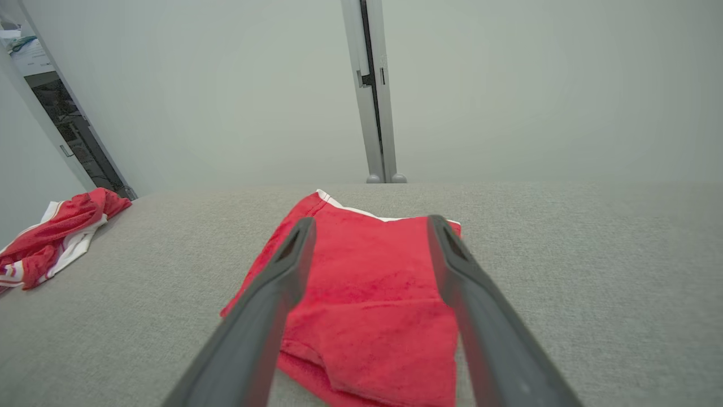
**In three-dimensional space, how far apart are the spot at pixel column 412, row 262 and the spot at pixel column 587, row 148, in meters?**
About 0.613 m, straight-line.

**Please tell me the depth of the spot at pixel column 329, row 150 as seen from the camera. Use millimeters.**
Roughly 760 mm.

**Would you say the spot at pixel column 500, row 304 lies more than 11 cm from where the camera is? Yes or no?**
No.

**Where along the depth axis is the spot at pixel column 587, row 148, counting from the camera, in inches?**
Approximately 23.4 in.

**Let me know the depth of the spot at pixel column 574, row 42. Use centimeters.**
50.6 cm.

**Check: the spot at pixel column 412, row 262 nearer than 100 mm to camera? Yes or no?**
No.

